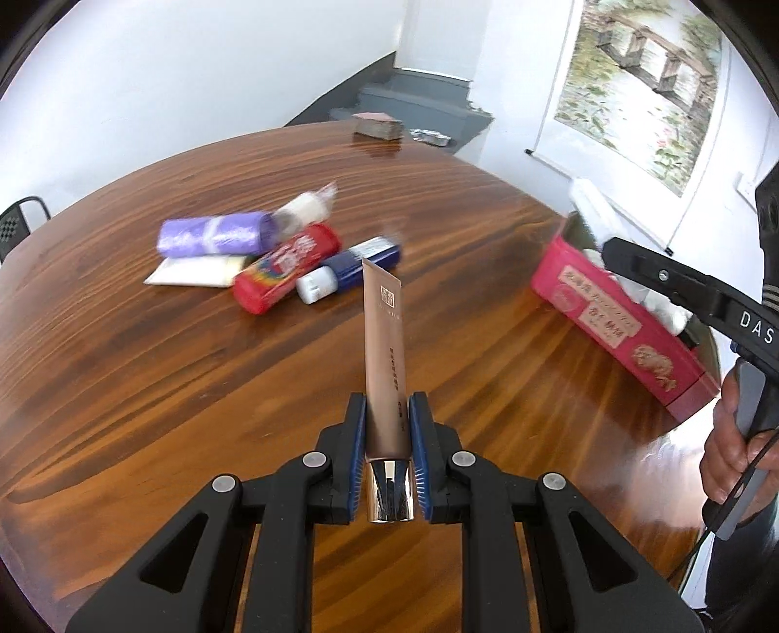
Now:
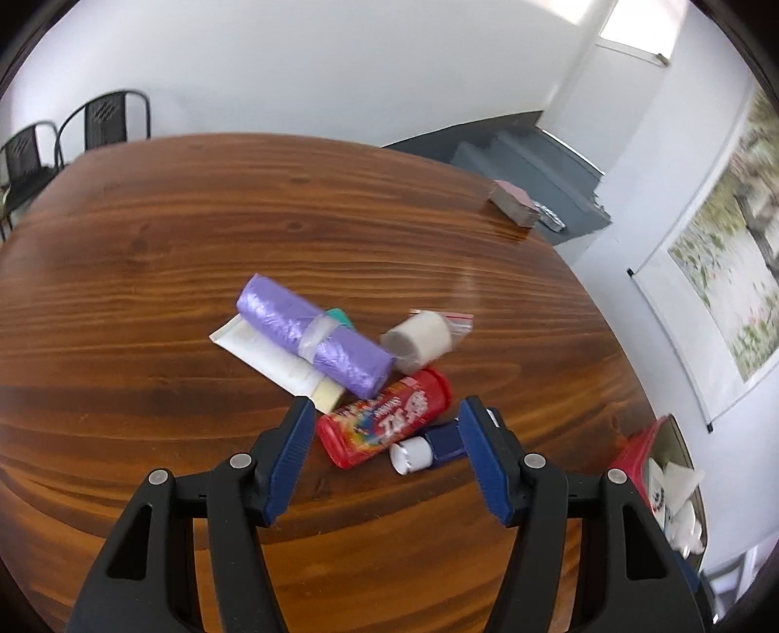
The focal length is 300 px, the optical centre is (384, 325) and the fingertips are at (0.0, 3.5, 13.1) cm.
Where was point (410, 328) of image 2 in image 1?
[290, 207]
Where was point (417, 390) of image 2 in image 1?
[302, 236]
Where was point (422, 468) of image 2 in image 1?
[331, 292]
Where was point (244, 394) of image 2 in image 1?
[183, 303]
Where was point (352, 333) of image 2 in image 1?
[236, 218]
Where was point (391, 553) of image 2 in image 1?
[329, 369]
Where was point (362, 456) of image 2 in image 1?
[273, 294]
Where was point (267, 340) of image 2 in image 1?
[183, 259]
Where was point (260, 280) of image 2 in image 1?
[168, 224]
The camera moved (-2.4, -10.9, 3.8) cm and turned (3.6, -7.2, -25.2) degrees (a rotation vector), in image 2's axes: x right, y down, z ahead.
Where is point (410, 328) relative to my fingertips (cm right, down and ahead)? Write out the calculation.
Same point in image 1: (290, 207)
Lens distortion: too large to triangulate
Depth ≈ 20.6 cm
Right of the camera = (x − centre x) × depth / focal length = (410 − 384) × 20.6 / 300 = 1.8 cm
Down from the camera = (y − centre y) × depth / focal length = (328 − 325) × 20.6 / 300 = 0.2 cm
Offset = (right, down, depth) − fingertips = (1.8, 0.2, 20.6) − (0.0, 3.5, 13.1) = (1.8, -3.3, 7.5) cm
Between the fingers? no
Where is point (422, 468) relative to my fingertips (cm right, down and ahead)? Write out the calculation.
Same point in image 1: (331, 292)
Lens distortion: too large to triangulate
Depth ≈ 16.8 cm
Right of the camera ≈ 2.4 cm
Down from the camera ≈ 8.8 cm
Offset = (right, down, depth) − fingertips = (2.4, 8.8, 16.8) − (0.0, 3.5, 13.1) = (2.4, 5.3, 3.7) cm
Between the fingers? no
